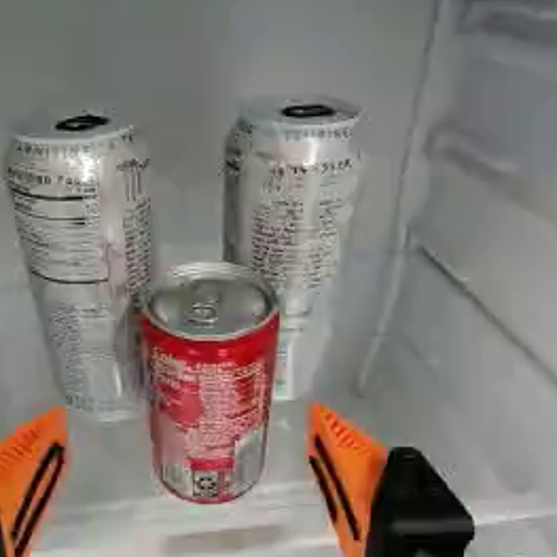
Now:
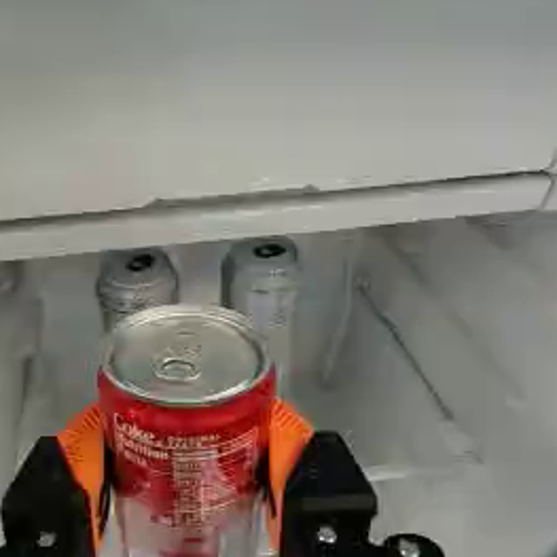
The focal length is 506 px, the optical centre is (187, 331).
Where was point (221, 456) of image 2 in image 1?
moved
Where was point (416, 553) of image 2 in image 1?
on the gripper
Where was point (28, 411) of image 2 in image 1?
out of view
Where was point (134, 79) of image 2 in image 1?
out of view
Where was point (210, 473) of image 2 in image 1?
moved
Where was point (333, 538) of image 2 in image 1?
on the gripper
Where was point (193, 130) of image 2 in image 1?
out of view
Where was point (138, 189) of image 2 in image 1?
out of view
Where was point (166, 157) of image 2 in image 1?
out of view
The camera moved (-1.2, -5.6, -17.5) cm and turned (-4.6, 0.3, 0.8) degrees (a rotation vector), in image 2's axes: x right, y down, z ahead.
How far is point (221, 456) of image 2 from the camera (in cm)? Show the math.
In image 1: it moved, so can't triangulate
Depth ~ 15.5 cm
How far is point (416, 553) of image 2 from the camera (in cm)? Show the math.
In image 1: it moves with the camera, so can't triangulate
Depth ~ 12.0 cm
